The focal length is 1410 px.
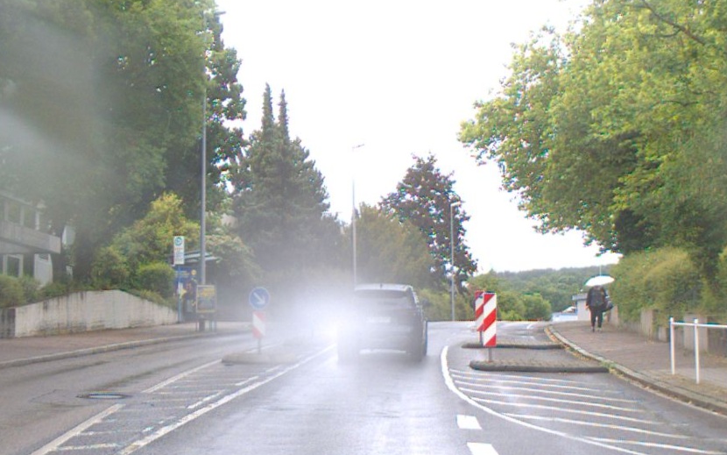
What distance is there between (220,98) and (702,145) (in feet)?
85.5

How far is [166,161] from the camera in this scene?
1903 inches

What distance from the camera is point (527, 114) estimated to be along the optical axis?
188ft

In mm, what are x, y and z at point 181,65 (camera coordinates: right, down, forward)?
(-5659, -4799, 43752)

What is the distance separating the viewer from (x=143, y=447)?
43.4ft

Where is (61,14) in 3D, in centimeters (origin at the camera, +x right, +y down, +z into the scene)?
(-631, -424, 2936)

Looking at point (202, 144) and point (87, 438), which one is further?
point (202, 144)

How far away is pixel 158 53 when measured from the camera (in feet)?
141

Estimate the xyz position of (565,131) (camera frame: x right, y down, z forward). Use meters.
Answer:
(7.47, -3.39, 53.44)

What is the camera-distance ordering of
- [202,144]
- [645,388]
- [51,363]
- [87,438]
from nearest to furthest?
[87,438] → [645,388] → [51,363] → [202,144]

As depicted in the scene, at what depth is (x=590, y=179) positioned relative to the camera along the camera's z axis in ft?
192

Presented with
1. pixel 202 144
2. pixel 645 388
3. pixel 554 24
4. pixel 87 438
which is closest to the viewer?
pixel 87 438

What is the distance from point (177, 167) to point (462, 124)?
15823mm

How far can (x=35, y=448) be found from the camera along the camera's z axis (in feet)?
43.2

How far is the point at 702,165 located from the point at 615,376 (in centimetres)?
509

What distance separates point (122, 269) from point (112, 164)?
58.1 feet

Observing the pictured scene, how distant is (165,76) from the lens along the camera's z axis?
43.0m

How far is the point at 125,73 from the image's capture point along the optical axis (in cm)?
4402

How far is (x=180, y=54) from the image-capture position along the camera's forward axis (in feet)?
139

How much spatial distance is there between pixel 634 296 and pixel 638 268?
397 centimetres

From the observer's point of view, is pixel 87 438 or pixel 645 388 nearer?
pixel 87 438

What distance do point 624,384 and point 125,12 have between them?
82.9 feet
